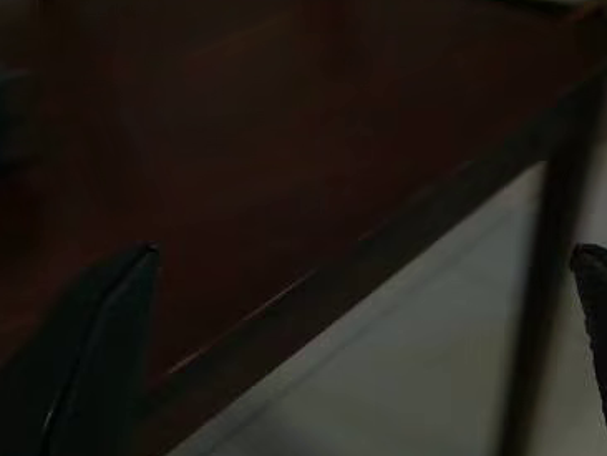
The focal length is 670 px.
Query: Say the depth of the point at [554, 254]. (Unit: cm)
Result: 65.3 cm.
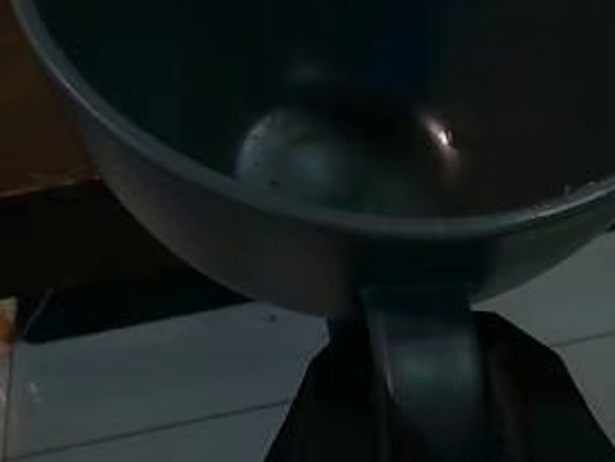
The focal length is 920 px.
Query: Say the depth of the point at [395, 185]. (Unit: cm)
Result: 15.8 cm.
